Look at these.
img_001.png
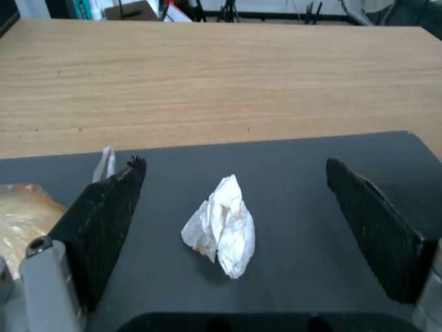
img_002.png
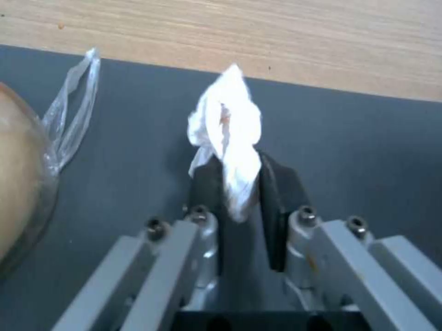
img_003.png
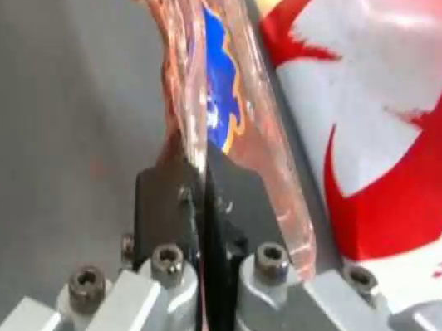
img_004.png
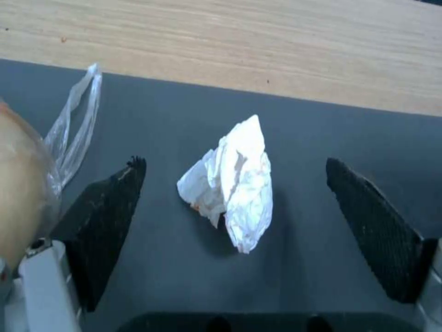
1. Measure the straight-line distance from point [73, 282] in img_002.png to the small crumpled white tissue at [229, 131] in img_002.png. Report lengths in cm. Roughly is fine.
9 centimeters
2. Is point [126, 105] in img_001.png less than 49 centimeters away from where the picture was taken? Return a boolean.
True
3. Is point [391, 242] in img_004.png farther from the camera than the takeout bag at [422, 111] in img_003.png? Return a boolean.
False
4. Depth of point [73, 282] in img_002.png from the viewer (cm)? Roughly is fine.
11 centimeters
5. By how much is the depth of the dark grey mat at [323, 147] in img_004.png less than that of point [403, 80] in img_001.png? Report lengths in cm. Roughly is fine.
19 centimeters
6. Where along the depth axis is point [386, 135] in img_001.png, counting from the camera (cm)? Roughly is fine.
29 centimeters
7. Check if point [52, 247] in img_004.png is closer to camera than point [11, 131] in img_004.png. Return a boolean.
True
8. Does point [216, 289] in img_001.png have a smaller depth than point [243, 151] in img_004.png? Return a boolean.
False
